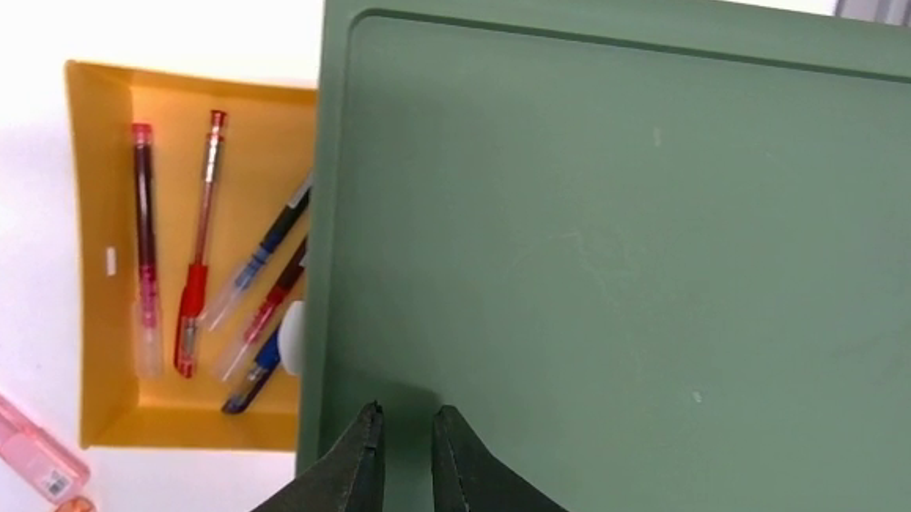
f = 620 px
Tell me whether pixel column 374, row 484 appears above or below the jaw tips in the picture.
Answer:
Pixel column 374, row 484 appears below the jaw tips in the picture.
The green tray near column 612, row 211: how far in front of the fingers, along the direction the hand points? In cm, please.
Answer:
3.4cm.
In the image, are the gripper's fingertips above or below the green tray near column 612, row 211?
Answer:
In the image, the gripper's fingertips are below the green tray near column 612, row 211.
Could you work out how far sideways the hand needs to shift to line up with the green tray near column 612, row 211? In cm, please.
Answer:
For the green tray near column 612, row 211: 4.9cm to the right.
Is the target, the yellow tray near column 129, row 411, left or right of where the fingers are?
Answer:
Left, as far as I can tell.
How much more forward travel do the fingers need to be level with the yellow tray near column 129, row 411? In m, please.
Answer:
0.113m from the fingertips.
